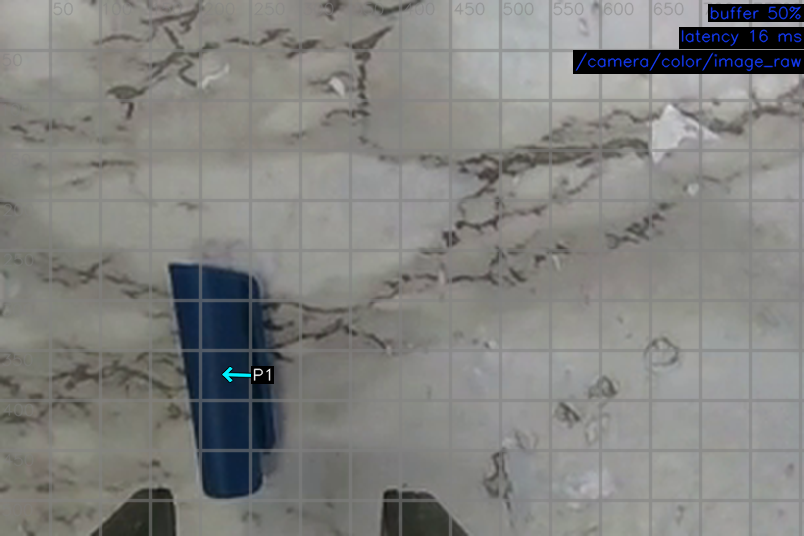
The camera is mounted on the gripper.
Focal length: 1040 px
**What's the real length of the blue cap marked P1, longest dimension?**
40 millimeters.

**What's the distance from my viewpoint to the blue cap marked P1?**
177 millimeters.

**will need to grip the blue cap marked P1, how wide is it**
15 millimeters.

